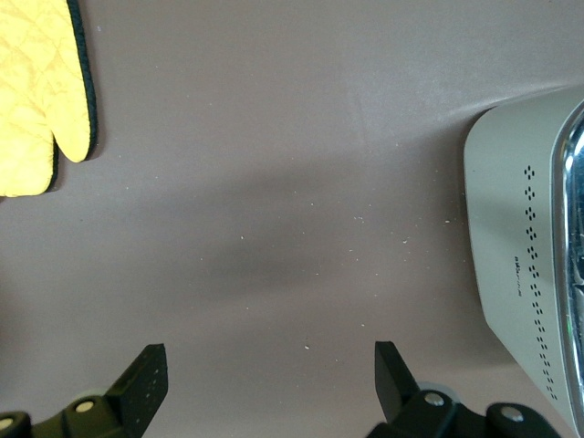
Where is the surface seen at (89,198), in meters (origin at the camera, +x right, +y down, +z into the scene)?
(-0.247, -0.027, 0.424)

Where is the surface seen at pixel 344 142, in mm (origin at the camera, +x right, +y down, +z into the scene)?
(53, -82, 371)

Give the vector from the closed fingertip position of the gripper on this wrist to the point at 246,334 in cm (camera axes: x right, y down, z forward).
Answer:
(-4.7, 8.1, 27.1)

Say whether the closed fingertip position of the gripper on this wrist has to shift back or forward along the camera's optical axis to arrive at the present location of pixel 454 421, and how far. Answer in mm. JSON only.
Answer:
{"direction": "back", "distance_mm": 68}

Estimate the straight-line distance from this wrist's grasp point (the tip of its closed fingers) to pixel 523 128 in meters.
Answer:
0.215

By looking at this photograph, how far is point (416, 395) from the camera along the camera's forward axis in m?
0.108

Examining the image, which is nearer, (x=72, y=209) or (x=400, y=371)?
(x=400, y=371)

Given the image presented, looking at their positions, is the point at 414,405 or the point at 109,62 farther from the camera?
the point at 109,62

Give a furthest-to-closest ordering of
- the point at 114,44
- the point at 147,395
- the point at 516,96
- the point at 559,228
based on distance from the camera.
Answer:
the point at 114,44 > the point at 516,96 > the point at 559,228 > the point at 147,395

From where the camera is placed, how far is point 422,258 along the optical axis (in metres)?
0.386

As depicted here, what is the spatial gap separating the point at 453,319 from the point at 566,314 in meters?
0.198

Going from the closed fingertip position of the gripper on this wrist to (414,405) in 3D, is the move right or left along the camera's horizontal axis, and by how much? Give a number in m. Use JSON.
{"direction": "right", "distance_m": 0.046}

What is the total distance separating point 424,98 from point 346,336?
27.6cm

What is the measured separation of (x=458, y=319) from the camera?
15.54 inches

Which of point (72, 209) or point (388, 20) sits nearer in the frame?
point (388, 20)

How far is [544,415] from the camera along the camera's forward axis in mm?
406

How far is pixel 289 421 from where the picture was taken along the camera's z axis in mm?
454

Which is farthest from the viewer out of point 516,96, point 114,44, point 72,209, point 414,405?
point 72,209

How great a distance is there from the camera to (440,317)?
39.7 centimetres

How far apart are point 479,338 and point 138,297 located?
1.349 ft

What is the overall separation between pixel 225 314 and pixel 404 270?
21.9 centimetres

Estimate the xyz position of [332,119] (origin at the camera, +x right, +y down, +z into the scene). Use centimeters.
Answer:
(4.0, -10.6, 36.7)

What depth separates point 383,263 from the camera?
0.393 metres

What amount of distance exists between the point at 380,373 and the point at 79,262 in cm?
43.3

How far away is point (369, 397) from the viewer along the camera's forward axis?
1.415 ft

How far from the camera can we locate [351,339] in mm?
417

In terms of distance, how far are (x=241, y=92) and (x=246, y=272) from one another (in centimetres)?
20.1
